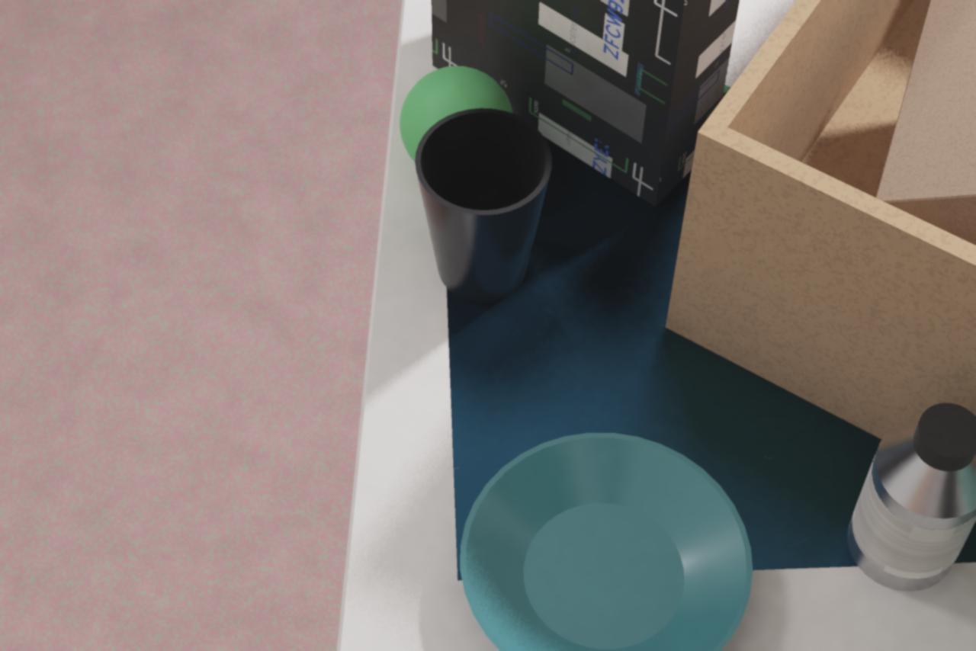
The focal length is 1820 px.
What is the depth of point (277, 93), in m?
2.36
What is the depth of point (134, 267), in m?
2.20
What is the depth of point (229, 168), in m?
2.29
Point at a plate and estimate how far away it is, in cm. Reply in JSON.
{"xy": [605, 550], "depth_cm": 94.1}
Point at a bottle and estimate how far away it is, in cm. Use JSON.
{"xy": [917, 500], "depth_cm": 86.8}
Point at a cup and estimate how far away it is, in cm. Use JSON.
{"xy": [483, 178], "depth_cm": 102.3}
